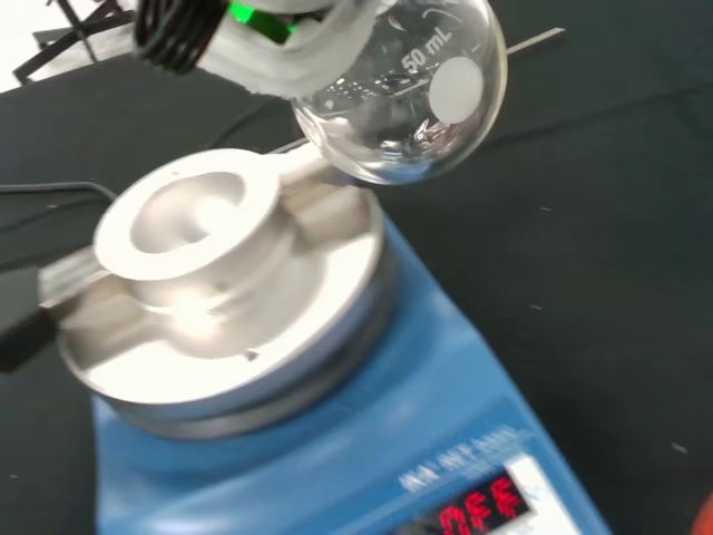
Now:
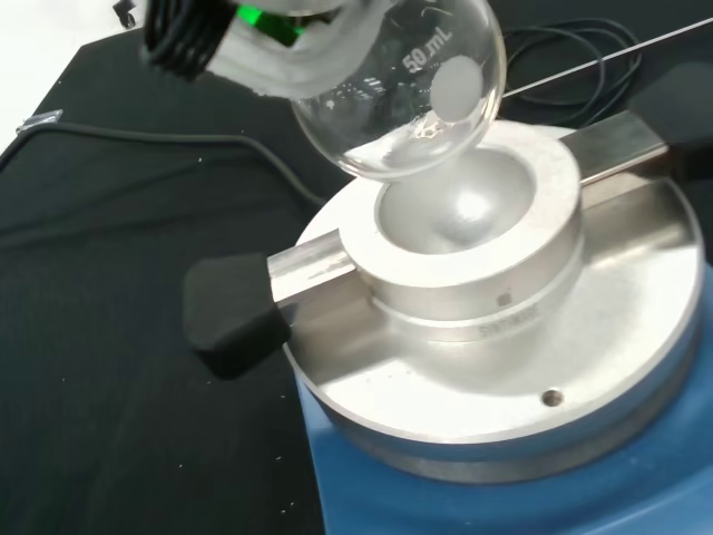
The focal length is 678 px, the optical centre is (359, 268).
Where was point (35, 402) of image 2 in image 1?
out of view
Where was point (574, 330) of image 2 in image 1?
[280, 306]
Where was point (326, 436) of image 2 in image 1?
[113, 422]
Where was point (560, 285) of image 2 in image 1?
[272, 273]
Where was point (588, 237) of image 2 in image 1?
[301, 237]
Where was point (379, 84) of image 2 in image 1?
moved
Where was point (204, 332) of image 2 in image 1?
out of view
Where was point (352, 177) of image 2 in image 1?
hidden
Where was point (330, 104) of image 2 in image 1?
moved
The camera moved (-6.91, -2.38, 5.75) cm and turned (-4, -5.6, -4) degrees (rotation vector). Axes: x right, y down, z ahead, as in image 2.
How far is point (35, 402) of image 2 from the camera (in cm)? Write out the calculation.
Match in image 1: out of view, so can't triangulate
Estimated depth ≈ 39.3 cm
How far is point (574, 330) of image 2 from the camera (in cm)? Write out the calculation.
Match in image 1: (280, 306)
Lens distortion: small
Corrected for the turn = (280, 306) rotated by (4, 5.6, 4) degrees = (346, 255)
Disparity in x = 346 − 574 = -228 px
Pixels from centre = 346 − 359 = -13 px
Depth = (focal length × move right − pixels from centre × move ahead) ÷ disparity = (678 × (-6.91) − (-13) × 5.75) ÷ (-228) = (-4684.98 − (-74.75)) ÷ (-228) = -4610.23 ÷ (-228) = 20.2 cm
